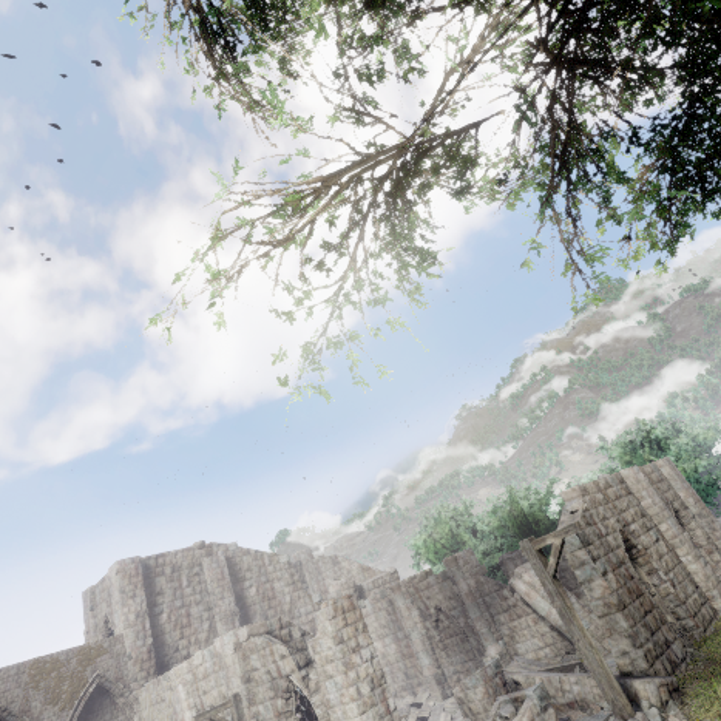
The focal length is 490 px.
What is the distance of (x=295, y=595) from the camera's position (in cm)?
3185

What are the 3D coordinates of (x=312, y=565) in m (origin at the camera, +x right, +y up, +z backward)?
(-4.53, -17.82, -43.84)

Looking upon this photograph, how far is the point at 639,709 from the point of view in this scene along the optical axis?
1340 cm

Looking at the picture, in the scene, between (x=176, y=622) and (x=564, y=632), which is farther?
(x=176, y=622)

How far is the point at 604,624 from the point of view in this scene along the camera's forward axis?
16.4 meters

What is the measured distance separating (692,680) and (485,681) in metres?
5.70

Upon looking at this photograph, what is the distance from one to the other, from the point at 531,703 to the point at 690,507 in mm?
18644

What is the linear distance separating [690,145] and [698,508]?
2744 cm

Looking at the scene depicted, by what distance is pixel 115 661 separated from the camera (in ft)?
76.3

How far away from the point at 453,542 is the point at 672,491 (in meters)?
23.9

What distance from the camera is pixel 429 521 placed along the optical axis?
49.3 m

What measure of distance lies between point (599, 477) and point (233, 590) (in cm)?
2085

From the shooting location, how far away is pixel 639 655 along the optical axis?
51.2 ft

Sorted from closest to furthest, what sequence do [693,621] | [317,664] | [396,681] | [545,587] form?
1. [545,587]
2. [317,664]
3. [693,621]
4. [396,681]

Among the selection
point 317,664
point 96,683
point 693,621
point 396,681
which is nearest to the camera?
point 317,664

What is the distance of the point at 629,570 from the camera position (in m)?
18.1

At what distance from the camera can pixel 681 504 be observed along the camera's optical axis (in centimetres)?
2532

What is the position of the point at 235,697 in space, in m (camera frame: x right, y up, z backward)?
(-3.86, -10.03, -14.99)

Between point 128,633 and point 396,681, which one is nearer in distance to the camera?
point 128,633

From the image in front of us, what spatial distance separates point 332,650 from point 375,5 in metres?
15.5

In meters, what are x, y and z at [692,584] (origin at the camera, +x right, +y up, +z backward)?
(12.46, -8.48, -20.68)

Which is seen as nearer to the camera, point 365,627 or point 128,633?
point 365,627

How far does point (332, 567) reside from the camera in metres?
42.0
